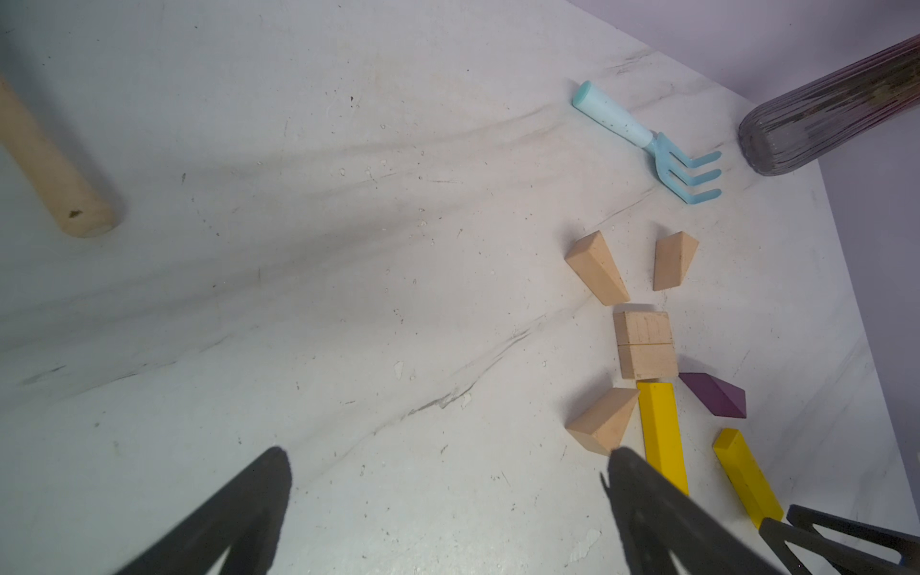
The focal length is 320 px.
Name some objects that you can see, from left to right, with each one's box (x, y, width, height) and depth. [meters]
- wooden cube block: [565, 231, 65, 75], 0.285 m
- wooden cube block: [566, 388, 73, 68], 0.249 m
- light blue toy rake: [572, 81, 150, 124], 0.345 m
- wooden cube block: [614, 311, 59, 34], 0.303 m
- wooden cube block: [618, 344, 60, 36], 0.302 m
- yellow rectangular block: [637, 382, 52, 113], 0.294 m
- wooden cube block: [653, 231, 46, 60], 0.338 m
- purple block: [679, 373, 68, 45], 0.316 m
- yellow rectangular block: [713, 429, 71, 100], 0.318 m

